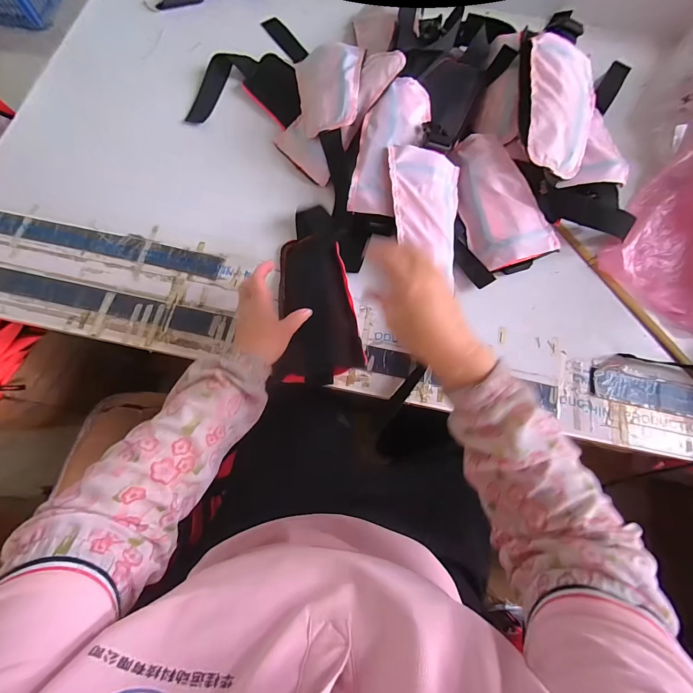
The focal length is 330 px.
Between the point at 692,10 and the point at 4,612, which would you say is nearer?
the point at 4,612

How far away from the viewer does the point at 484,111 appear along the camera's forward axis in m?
0.597

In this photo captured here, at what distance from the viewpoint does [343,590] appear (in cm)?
25.4

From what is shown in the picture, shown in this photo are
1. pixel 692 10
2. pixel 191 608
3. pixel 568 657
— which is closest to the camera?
pixel 568 657

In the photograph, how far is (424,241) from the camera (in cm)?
51.0

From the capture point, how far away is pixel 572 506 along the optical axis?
27.0cm

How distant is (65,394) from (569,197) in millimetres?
1196

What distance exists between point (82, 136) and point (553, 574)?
0.888 m

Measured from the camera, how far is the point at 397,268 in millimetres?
324

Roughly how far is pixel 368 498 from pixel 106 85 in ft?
2.929

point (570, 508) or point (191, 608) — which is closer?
point (191, 608)

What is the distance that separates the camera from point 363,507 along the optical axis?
54.6 centimetres

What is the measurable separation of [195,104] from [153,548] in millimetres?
738

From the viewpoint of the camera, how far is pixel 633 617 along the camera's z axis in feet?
0.699

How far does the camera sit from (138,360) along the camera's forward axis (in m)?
1.025

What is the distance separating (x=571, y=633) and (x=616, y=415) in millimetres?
393

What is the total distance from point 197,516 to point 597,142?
88.1 centimetres

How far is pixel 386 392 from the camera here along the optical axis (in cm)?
48.7

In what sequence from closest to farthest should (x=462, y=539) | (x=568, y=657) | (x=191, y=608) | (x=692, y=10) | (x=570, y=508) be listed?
(x=568, y=657)
(x=191, y=608)
(x=570, y=508)
(x=462, y=539)
(x=692, y=10)

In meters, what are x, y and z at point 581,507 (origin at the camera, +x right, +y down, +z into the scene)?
(0.189, 0.130, 0.268)

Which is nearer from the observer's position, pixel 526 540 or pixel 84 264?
pixel 526 540

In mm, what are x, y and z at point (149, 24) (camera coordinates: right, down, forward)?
(-412, -671, 696)

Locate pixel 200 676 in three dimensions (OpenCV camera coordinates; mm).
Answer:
(-86, 194, 196)
